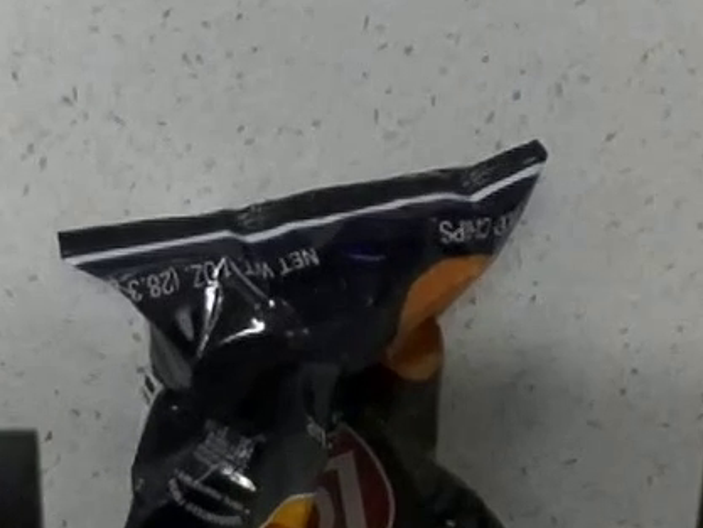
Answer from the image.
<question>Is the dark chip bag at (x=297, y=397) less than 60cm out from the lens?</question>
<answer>Yes.</answer>
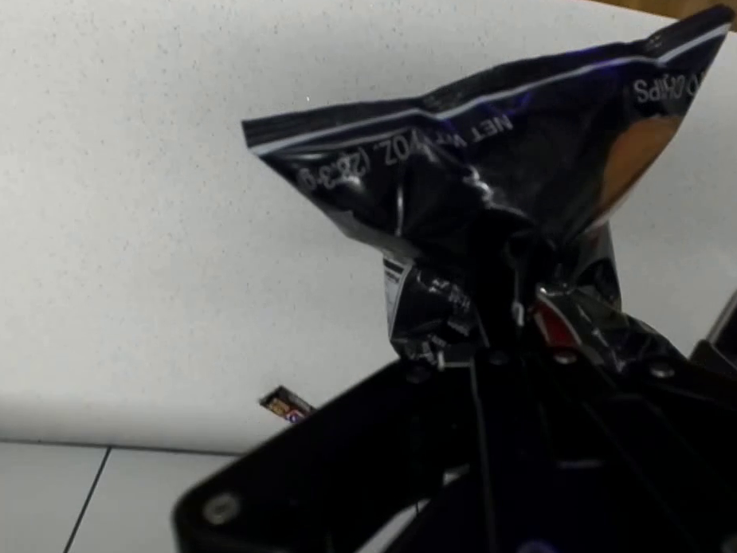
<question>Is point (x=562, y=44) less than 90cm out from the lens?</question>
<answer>Yes.</answer>
